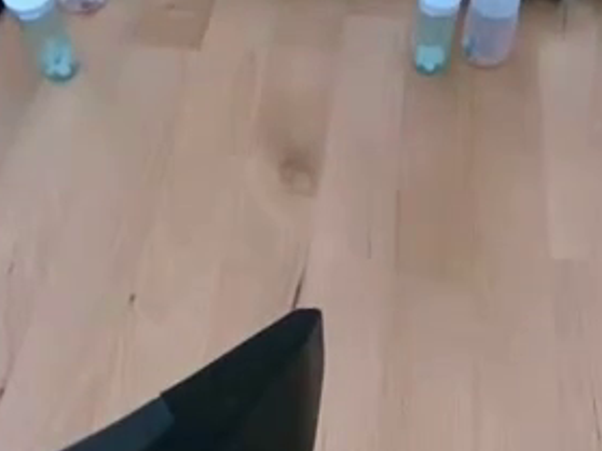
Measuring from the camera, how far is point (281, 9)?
1.705ft

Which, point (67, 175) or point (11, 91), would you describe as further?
point (11, 91)

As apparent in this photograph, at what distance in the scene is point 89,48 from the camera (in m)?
0.507

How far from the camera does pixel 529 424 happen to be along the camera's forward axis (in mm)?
350

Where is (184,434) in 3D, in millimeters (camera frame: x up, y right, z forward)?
(-20, -11, 70)

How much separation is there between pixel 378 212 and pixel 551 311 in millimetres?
118

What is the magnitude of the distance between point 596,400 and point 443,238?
12.6cm

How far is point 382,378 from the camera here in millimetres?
369

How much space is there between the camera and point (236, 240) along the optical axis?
41.9 cm

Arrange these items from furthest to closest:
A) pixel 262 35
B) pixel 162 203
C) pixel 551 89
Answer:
pixel 262 35
pixel 551 89
pixel 162 203

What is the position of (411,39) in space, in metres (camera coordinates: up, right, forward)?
(0.134, 0.080, 0.500)

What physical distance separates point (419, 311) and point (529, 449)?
94mm

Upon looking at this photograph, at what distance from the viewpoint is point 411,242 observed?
411 millimetres

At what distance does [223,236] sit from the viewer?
42.1 cm

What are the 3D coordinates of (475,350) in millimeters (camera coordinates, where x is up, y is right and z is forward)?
(-68, 96, 373)

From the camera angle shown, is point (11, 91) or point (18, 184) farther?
point (11, 91)

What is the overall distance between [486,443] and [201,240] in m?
0.196

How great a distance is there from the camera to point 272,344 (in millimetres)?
95

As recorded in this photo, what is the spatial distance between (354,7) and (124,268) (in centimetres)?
25.4

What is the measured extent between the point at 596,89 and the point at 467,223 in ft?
0.500

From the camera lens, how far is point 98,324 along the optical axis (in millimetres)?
396

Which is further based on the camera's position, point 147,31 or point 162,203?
point 147,31

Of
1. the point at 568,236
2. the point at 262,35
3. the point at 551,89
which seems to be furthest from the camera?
the point at 262,35
